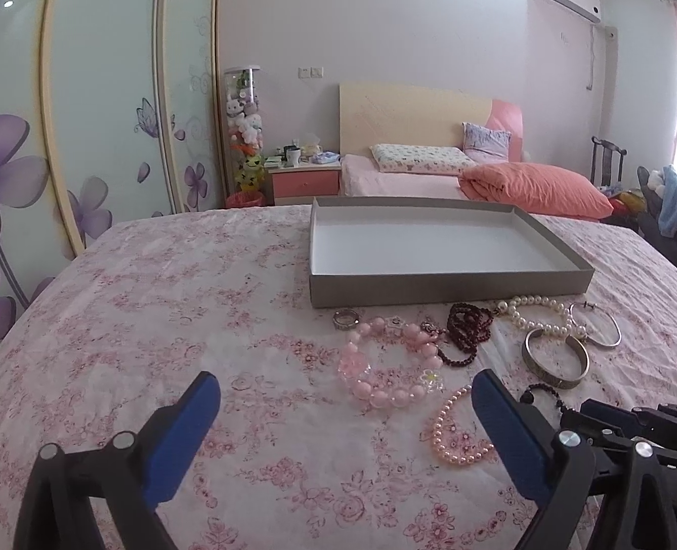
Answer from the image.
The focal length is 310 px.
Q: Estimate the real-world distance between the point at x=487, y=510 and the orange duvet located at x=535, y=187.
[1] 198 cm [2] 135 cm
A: 2
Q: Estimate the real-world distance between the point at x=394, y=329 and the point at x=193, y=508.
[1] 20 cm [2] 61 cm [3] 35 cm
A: 1
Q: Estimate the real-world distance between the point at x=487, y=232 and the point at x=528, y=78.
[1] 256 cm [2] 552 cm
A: 1
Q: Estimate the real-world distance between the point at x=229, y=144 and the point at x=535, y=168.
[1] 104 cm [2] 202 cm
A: 2
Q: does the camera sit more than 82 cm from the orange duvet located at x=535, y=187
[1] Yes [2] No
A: 1
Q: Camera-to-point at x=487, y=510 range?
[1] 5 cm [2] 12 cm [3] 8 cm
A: 2
